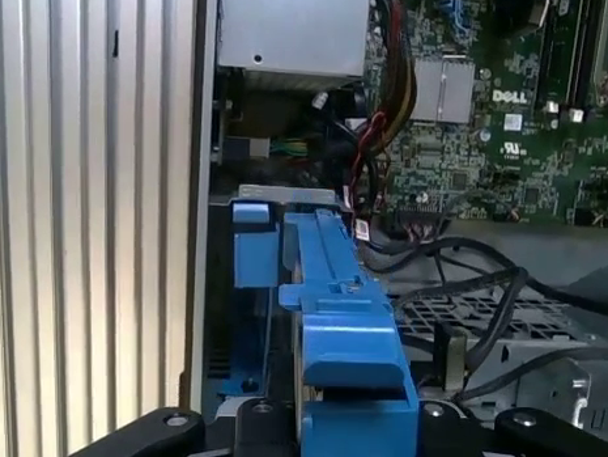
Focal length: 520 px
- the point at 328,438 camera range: 100 millimeters
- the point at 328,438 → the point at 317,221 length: 120 millimeters
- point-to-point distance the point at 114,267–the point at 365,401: 323 millimeters
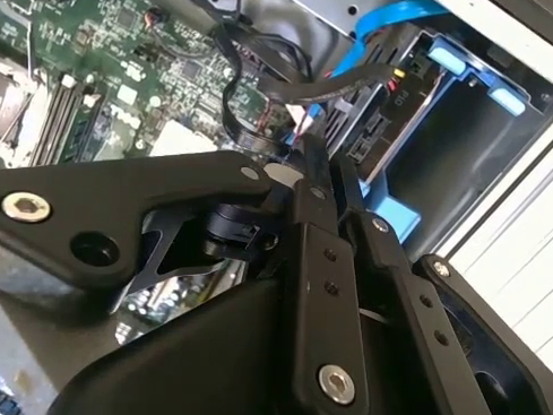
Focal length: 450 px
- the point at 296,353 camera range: 68 millimeters
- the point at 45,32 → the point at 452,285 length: 362 millimeters
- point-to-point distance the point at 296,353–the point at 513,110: 166 millimeters
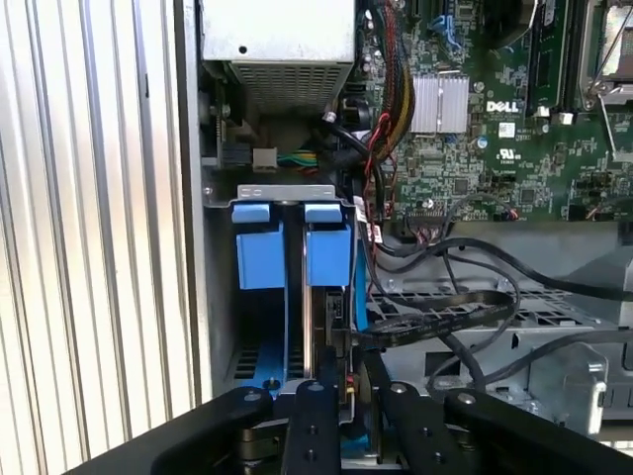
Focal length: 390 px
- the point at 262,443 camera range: 97 millimeters
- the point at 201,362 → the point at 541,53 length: 324 millimeters
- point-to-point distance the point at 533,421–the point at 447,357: 178 millimeters
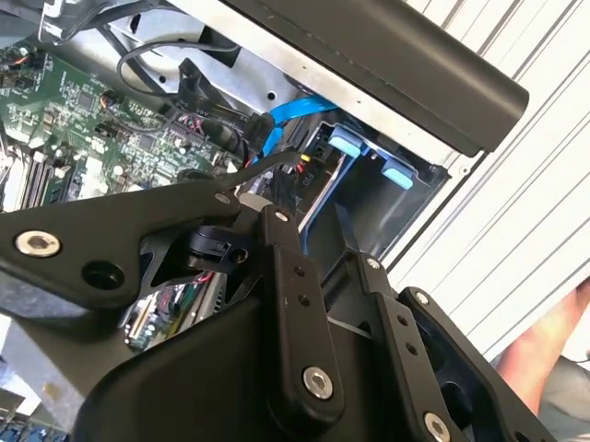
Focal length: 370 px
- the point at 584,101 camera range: 311 millimeters
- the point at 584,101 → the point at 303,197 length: 281 millimeters
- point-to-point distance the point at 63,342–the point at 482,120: 172 millimeters
